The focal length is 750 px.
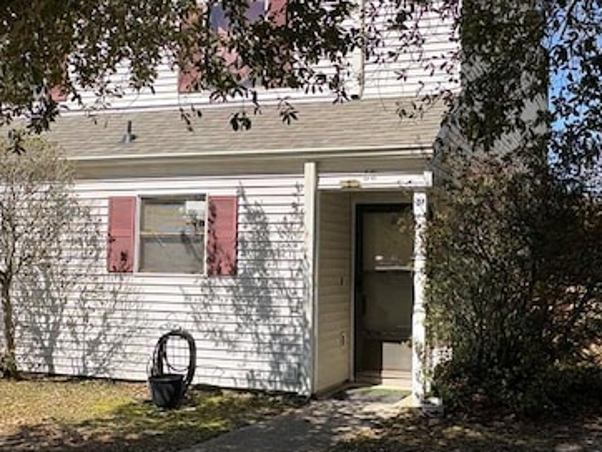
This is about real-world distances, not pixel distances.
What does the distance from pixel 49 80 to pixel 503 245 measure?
4.80 meters

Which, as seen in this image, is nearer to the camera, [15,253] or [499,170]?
[499,170]

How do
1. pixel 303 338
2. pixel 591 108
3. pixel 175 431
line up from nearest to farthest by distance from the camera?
pixel 591 108 < pixel 175 431 < pixel 303 338

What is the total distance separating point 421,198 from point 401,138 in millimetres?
809

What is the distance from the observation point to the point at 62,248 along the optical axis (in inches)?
431

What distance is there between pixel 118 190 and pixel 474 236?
17.0 ft

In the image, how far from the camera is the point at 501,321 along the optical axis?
317 inches

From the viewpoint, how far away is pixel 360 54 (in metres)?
10.7

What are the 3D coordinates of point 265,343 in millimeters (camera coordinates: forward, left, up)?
(9708, 455, -1507)

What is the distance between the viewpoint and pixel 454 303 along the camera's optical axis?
829cm

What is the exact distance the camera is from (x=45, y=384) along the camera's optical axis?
10.4m

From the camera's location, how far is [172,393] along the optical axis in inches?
343

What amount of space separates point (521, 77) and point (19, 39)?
13.0ft

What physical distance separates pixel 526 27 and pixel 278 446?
4275 mm

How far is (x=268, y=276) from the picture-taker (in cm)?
973

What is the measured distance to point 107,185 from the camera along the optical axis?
35.5 ft

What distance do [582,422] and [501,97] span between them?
373cm

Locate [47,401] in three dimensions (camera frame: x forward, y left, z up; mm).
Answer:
(9292, 3078, -2135)

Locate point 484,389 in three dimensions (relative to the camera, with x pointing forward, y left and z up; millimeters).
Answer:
(8091, -1994, -1776)

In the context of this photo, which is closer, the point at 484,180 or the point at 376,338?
the point at 484,180

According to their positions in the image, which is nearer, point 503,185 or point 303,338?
point 503,185

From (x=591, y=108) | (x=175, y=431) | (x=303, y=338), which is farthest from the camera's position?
(x=303, y=338)

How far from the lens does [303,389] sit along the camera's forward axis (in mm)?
9379
